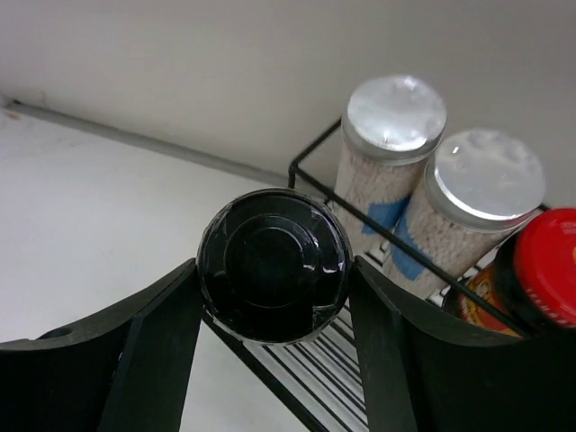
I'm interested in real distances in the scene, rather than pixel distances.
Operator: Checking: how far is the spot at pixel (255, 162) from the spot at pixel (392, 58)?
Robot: About 27.4 centimeters.
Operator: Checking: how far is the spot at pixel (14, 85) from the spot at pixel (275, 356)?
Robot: About 63.3 centimeters.
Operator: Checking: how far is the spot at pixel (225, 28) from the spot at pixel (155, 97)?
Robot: About 18.8 centimeters.
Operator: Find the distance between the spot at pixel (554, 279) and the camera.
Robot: About 16.9 centimeters.
